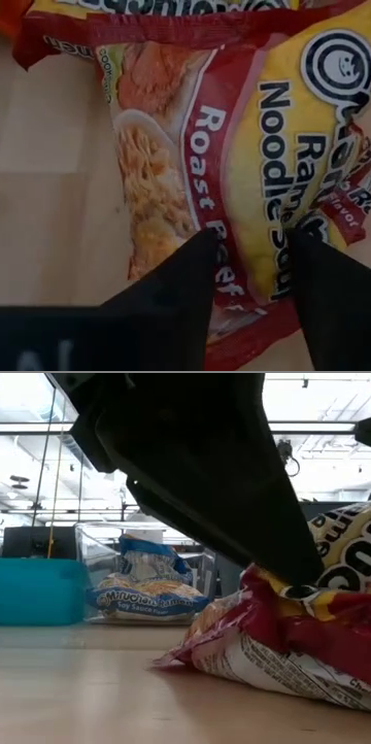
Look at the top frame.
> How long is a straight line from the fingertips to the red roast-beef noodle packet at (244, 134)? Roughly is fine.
4 centimeters
